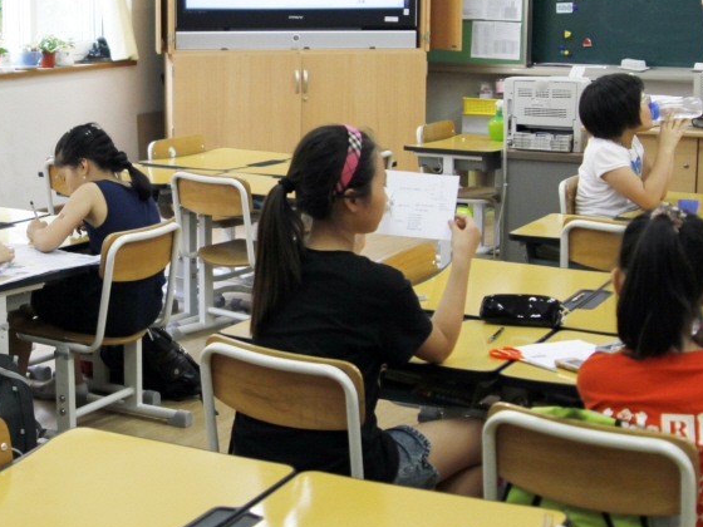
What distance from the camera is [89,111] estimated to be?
775 cm

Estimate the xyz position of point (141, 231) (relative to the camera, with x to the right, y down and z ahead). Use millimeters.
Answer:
(-641, -98, 3911)

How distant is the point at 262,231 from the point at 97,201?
63.7 inches

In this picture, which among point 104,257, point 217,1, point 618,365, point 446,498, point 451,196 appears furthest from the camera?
point 217,1

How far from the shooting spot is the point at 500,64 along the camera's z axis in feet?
25.8

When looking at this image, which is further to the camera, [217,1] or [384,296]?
[217,1]

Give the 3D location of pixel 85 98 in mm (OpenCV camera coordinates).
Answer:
(-1606, -998, 7710)

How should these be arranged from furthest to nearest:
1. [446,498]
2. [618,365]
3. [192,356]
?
[192,356], [618,365], [446,498]

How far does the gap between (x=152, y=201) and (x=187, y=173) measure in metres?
0.68

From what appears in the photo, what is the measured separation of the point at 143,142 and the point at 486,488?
20.4ft

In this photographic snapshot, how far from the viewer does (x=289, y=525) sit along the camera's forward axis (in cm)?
191

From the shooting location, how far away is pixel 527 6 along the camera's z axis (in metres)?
7.67

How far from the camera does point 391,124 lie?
763 centimetres

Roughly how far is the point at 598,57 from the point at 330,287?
5.35 metres

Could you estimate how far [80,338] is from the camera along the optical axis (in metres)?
4.04

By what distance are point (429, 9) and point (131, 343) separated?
159 inches

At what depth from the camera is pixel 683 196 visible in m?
4.64

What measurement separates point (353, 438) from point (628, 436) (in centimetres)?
56

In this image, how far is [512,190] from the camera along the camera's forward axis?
19.6 feet

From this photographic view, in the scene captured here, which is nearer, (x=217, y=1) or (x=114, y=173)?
(x=114, y=173)

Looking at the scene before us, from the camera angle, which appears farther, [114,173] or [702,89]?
[702,89]

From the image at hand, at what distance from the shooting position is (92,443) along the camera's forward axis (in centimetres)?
224

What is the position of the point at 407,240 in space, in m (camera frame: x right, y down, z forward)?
(0.31, -0.13, 7.26)
